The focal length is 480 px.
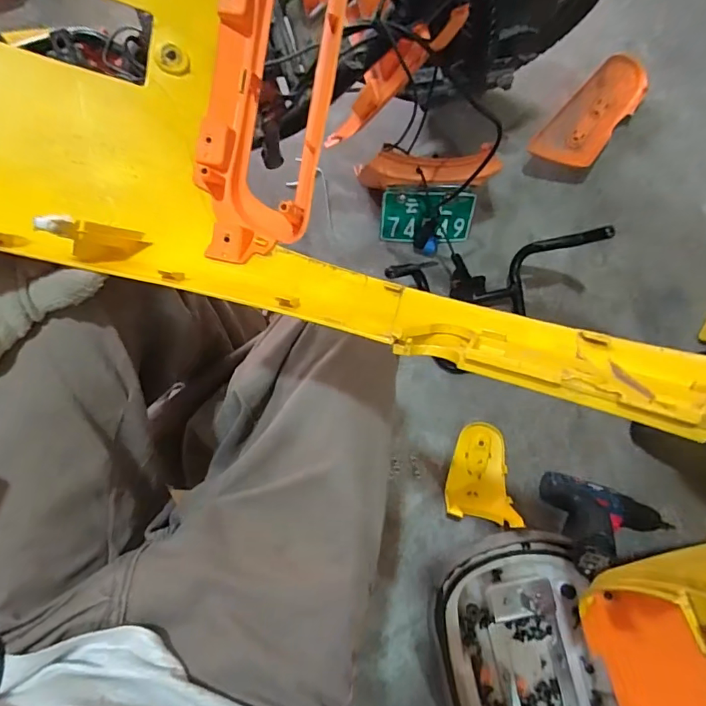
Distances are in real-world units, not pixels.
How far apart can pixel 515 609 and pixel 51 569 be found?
22.61 inches

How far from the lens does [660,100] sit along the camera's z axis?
957mm

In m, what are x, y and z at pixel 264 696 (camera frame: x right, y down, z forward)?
(-0.060, 0.233, 0.324)

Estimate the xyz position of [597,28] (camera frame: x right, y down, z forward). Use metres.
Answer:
(0.526, -0.700, 1.028)

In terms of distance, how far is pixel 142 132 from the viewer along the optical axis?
0.351 meters

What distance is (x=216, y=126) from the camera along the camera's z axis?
0.360 meters

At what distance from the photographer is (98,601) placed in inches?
12.89

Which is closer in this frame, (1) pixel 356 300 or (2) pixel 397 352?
(2) pixel 397 352

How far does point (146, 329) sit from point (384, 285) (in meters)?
0.212

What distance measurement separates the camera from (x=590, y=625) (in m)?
0.582

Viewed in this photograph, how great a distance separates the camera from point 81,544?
354 millimetres

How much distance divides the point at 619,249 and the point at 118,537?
0.908 meters

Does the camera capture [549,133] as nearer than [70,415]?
No

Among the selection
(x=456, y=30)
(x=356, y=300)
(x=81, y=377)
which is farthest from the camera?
(x=456, y=30)

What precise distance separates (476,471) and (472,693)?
0.304 meters

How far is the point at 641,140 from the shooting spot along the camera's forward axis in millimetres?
946

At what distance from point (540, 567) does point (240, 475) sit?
1.738ft

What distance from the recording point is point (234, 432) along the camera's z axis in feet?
1.425

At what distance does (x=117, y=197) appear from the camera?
34.0 centimetres

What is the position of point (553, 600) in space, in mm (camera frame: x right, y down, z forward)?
(288, 355, 684)

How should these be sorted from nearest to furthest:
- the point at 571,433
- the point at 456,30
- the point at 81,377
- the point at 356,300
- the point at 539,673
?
the point at 356,300
the point at 81,377
the point at 456,30
the point at 539,673
the point at 571,433

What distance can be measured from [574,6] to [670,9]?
0.458 m

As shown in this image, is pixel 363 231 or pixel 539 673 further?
pixel 363 231
